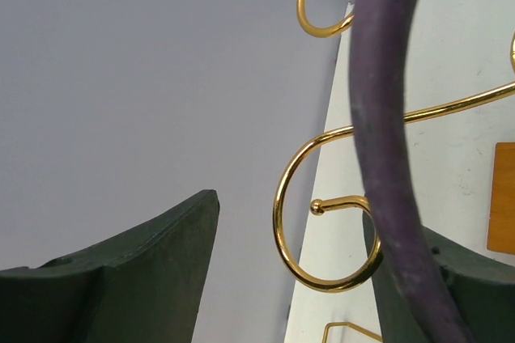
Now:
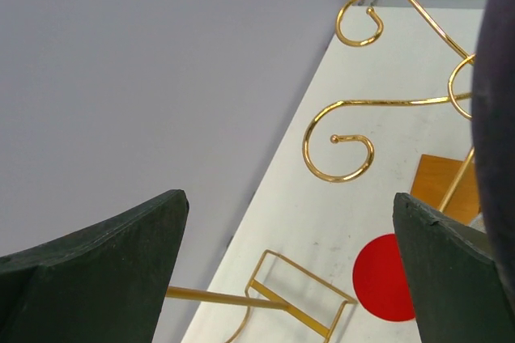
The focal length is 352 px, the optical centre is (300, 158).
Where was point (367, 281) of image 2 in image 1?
out of view
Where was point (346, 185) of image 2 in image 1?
hidden
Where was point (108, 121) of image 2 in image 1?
[93, 236]
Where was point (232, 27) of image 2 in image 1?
[215, 78]
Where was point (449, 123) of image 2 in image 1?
[513, 105]
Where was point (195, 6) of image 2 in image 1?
[161, 71]
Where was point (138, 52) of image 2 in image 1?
[106, 146]
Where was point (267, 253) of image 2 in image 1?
[330, 327]
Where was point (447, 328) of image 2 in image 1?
on the gripper
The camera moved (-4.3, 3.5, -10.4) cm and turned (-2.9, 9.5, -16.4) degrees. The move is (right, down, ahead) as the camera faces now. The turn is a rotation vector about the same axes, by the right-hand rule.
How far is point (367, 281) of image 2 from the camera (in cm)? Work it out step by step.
Same point in image 1: out of view, so can't triangulate
Estimated depth ≈ 35.1 cm
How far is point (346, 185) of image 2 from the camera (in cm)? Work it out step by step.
Same point in image 1: hidden, so can't triangulate
Estimated depth ≈ 58.4 cm
